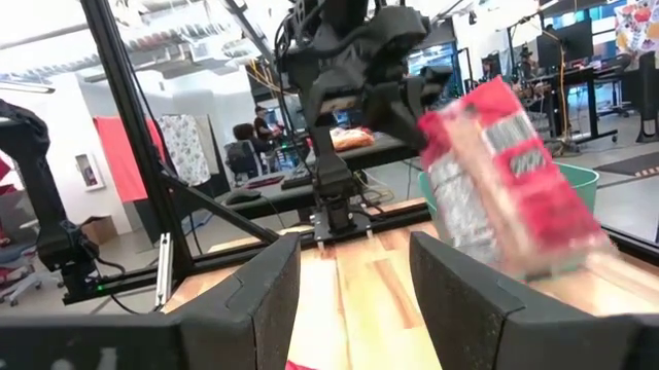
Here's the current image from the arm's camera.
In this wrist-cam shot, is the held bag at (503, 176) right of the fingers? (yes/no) yes
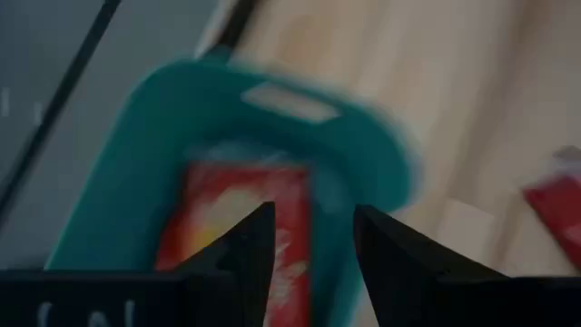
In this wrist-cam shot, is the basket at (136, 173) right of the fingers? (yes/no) no
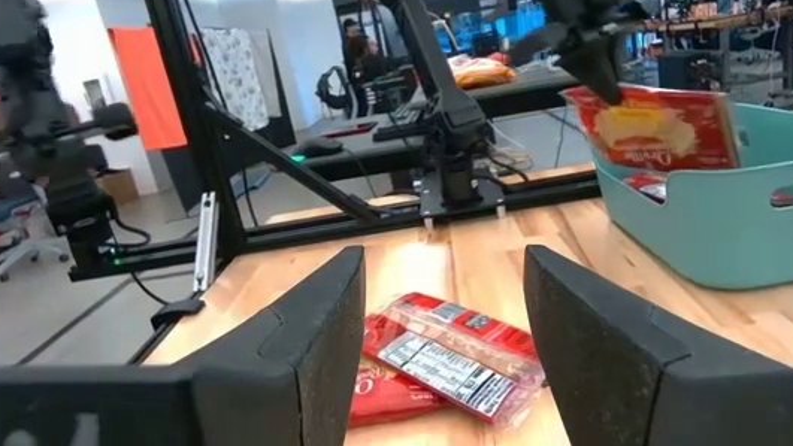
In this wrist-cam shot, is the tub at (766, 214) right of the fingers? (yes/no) yes
